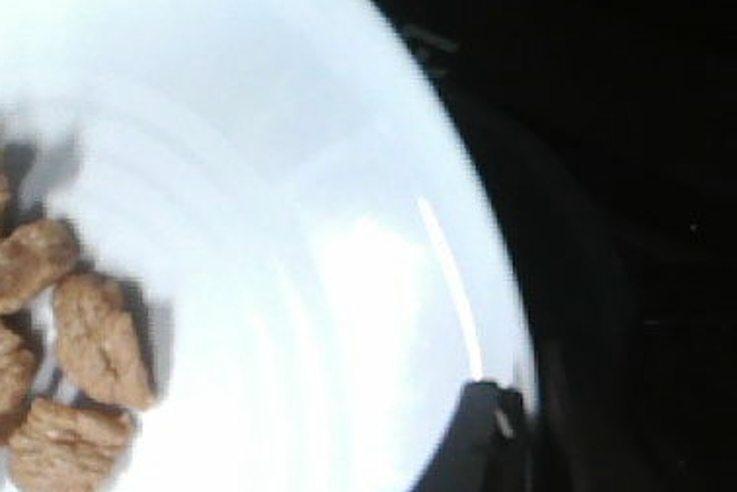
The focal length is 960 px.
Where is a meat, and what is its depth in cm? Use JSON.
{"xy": [65, 446], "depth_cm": 14.0}
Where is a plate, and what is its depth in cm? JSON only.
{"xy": [248, 153], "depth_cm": 13.1}
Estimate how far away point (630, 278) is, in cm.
19.1
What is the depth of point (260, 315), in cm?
13.7
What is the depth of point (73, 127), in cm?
14.1
